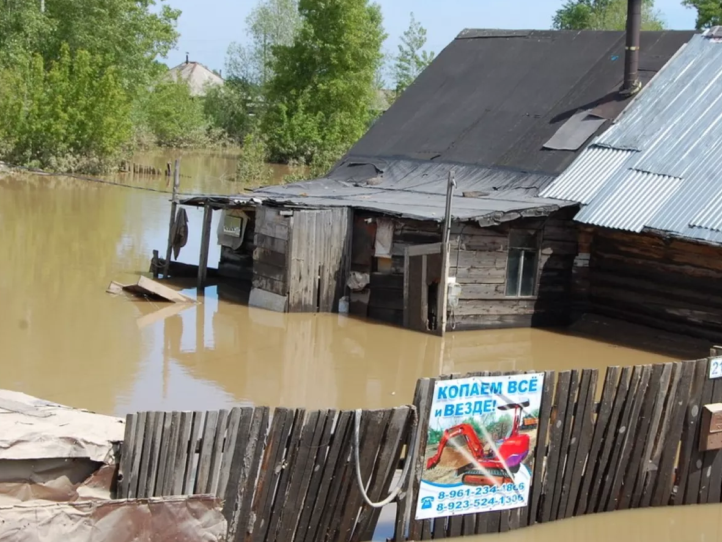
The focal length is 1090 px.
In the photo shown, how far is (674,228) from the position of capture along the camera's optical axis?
57.9 feet

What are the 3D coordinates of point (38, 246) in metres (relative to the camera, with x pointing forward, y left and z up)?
(25.55, 7.37, 0.55)

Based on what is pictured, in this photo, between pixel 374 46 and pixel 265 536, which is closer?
pixel 265 536

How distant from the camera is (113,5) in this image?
167 feet

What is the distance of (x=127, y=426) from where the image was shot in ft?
25.5

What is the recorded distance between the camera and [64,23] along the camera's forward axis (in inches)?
2017

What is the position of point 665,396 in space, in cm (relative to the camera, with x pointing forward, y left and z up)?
(978, -276, -113)

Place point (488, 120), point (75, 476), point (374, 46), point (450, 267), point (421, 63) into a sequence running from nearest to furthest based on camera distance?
point (75, 476)
point (450, 267)
point (488, 120)
point (374, 46)
point (421, 63)

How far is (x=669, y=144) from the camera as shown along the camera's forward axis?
19.9 m

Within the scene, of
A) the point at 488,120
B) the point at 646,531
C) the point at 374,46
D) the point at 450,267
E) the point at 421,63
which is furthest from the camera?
the point at 421,63

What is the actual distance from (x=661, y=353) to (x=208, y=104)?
5752cm

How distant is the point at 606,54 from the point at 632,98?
8.89 feet

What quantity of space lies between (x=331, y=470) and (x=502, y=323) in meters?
11.3

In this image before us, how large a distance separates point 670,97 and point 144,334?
11.2 m

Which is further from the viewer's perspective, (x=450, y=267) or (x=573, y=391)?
(x=450, y=267)

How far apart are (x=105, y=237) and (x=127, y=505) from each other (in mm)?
20808

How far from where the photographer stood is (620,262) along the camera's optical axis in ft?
64.3

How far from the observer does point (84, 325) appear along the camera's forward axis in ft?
58.9

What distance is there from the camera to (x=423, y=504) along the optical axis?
8.90 metres

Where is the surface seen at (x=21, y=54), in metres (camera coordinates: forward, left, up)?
(47.98, 14.56, 9.32)

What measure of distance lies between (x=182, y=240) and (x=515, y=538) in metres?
14.7

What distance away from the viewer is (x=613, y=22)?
65.9 metres

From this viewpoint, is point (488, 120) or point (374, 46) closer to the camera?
point (488, 120)
